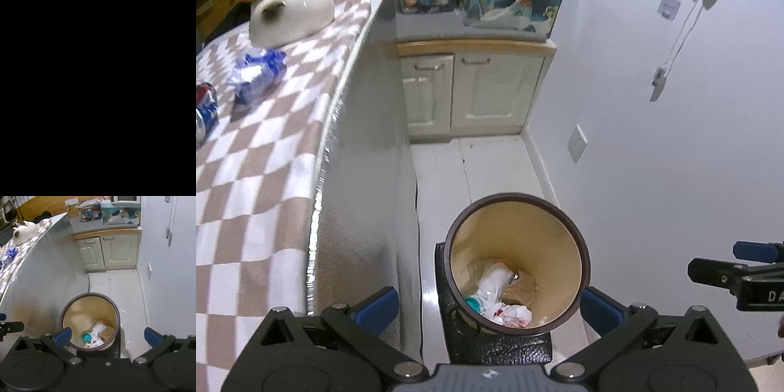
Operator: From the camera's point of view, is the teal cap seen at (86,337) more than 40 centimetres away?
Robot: Yes.
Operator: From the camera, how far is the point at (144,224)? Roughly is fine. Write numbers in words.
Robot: Sixty-six centimetres.
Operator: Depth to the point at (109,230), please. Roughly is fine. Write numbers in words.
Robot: Eighty-three centimetres.
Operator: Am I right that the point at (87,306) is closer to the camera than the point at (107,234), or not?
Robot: Yes.
